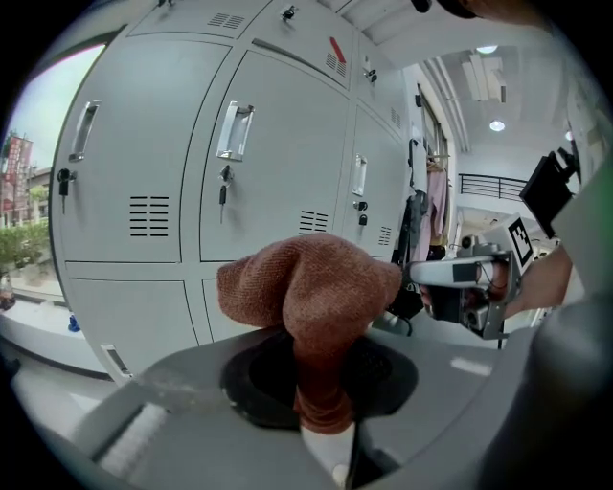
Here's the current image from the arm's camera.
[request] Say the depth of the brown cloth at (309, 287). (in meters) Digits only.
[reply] 0.065
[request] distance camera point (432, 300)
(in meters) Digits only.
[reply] 0.149
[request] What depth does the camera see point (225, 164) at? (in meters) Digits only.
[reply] 0.195
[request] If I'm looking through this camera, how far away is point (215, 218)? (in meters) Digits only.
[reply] 0.208
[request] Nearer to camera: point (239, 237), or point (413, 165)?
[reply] point (239, 237)
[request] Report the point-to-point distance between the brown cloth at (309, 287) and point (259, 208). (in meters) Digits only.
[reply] 0.216
